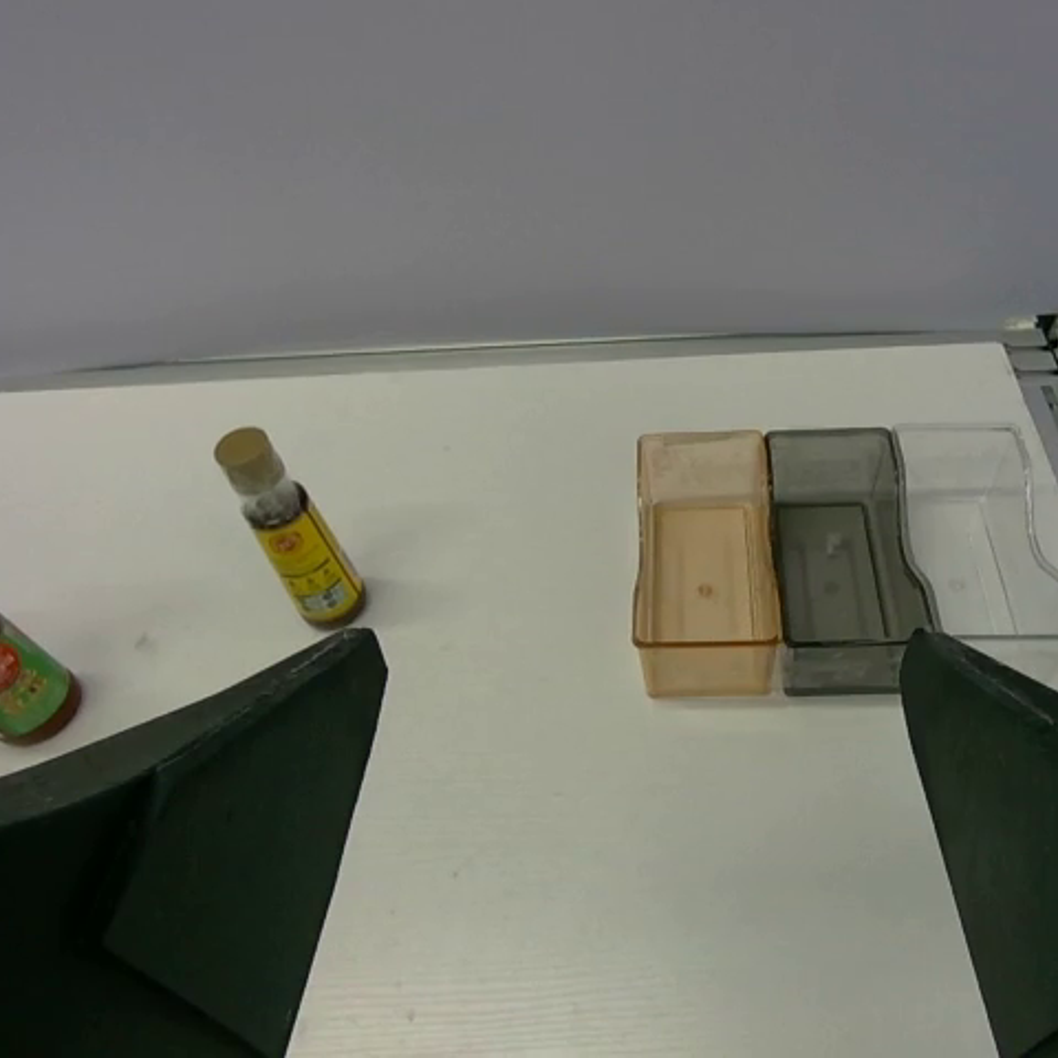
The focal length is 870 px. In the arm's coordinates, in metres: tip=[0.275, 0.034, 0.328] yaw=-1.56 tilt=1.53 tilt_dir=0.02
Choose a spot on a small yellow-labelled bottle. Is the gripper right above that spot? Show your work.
Small yellow-labelled bottle: pixel (298, 541)
Spot straight below the gripper: (691, 1010)
Offset right in the image ≈ -0.216 m
Offset up in the image ≈ 0.224 m
Image right, in the arm's axes = (cos(yaw), sin(yaw)) = (cos(-1.56), sin(-1.56)) = (0.011, -1.000)
Image up, in the arm's axes = (-sin(yaw), cos(yaw)) = (1.000, 0.011)
Move = offset right × image right + offset up × image up = -0.216 × (0.011, -1.000) + 0.224 × (1.000, 0.011) = (0.222, 0.218) m
Goal = tip + move = (0.275, 0.034) + (0.222, 0.218) = (0.497, 0.252) m
Distance to move = √(0.222² + 0.218²) = 0.311 m
Lined up (within 0.02 m)? 0.311 ≥ 0.02, so no
